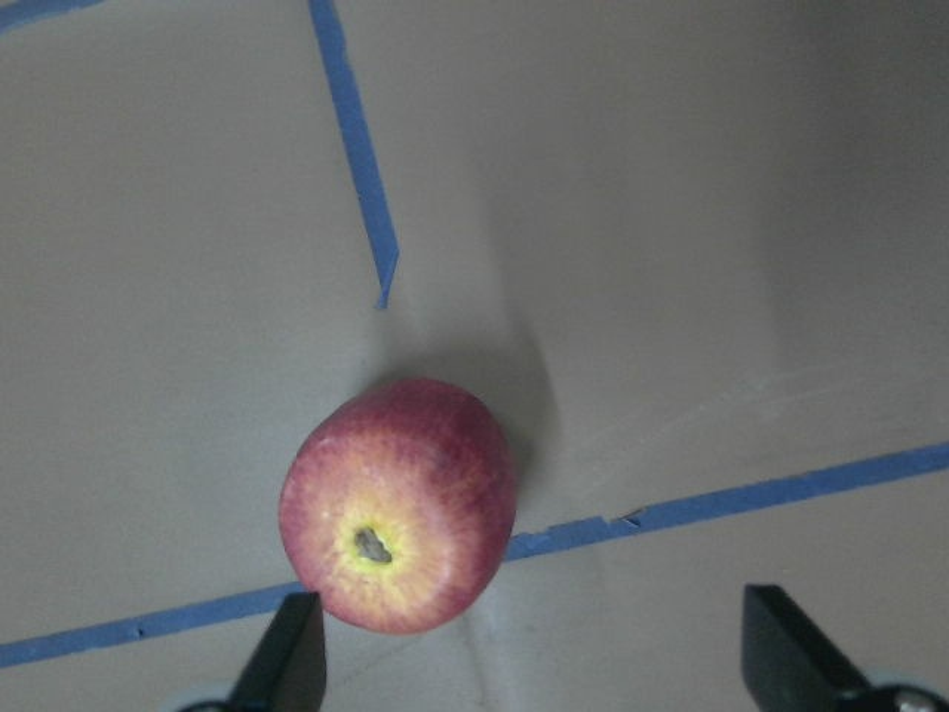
Q1. how far from the red apple are the gripper tips right now
A1. Approx. 5cm.

